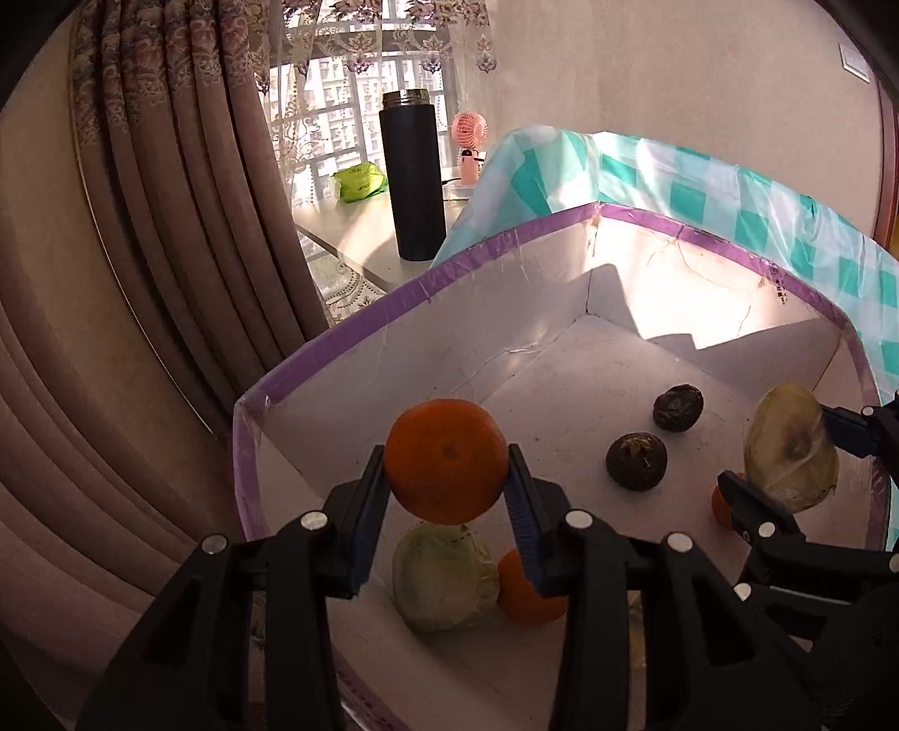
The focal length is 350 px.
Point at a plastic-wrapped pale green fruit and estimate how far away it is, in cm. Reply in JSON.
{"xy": [444, 574], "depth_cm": 14.0}
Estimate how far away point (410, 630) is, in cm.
13.7
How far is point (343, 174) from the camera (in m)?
0.733
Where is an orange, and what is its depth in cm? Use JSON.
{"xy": [444, 450], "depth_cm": 9.8}
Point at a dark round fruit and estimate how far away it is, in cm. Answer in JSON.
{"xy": [635, 457], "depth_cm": 18.5}
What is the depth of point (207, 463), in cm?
54.2
